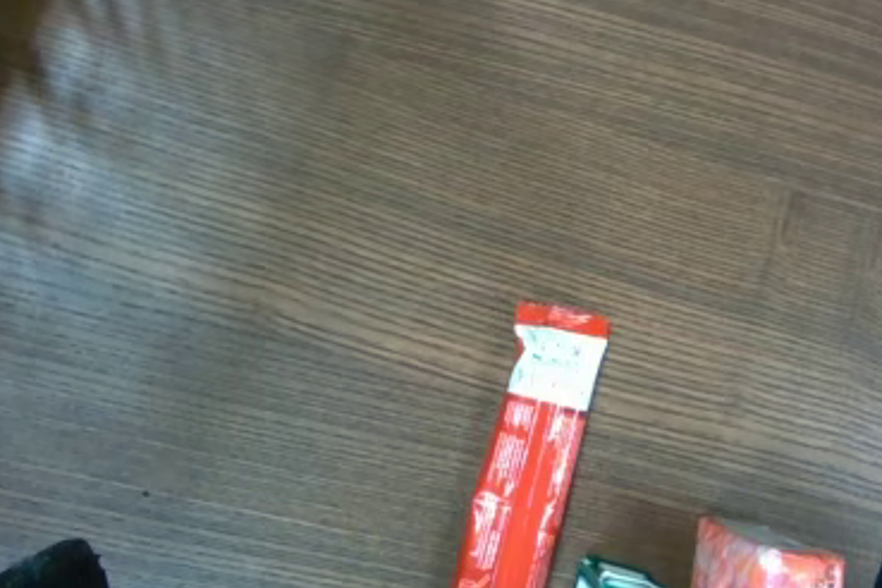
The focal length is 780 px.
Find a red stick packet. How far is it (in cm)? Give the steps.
Location: (560, 333)
Edges: (469, 516), (555, 538)
Span in pixels = sqrt((555 - 469)**2 + (538 - 516)**2) = 89 px
True span ~ 2.8 cm
Distance = focal length * true span / span in pixels = 780 * 2.8 / 89 = 24.5 cm
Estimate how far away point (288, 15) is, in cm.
25.9
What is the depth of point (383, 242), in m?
0.257
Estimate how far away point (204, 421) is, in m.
0.245
